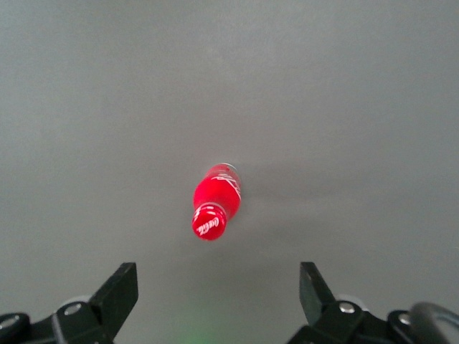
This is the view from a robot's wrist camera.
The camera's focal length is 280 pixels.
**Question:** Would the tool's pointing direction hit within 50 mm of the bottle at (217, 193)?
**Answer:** Yes

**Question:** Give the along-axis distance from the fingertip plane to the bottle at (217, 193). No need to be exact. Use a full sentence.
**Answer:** The remaining forward travel before the fingers are even with the bottle at (217, 193) is 11 cm.

